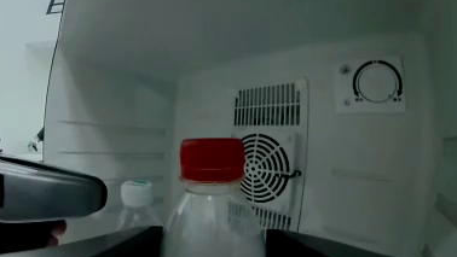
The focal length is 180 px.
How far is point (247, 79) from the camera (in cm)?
22.4
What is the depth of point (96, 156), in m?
0.227
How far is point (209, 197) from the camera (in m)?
0.073
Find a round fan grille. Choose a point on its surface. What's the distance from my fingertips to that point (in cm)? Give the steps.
Where the fingertips would meet: at (202, 229), depth ≈ 10.7 cm
Round fan grille: at (266, 171), depth ≈ 19.1 cm
Ahead = object depth - fingertip depth = 19.1 - 10.7 = 8.4 cm
Right of the fingertips ≈ 6.4 cm
Down from the fingertips ≈ -2.2 cm
Distance = √(ahead² + right² + down²) = √(8.4² + 6.4² + (-2.2)²) = 10.8 cm
